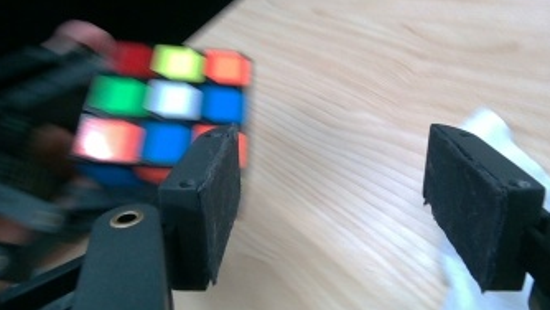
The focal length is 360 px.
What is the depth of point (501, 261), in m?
0.07
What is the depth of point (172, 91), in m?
0.14
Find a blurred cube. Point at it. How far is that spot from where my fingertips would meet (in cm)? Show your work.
Where the fingertips would meet: at (331, 149), depth: about 11.2 cm
Blurred cube: at (165, 117), depth: about 13.0 cm
Forward = object depth - fingertip depth = 13.0 - 11.2 = 1.8 cm
Right of the fingertips: about -5.9 cm
Down from the fingertips: about -1.0 cm
Total distance = sqrt(forward^2 + right^2 + down^2) = sqrt(1.8^2 + (-5.9)^2 + (-1.0)^2) = 6.2 cm
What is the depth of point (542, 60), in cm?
22.6
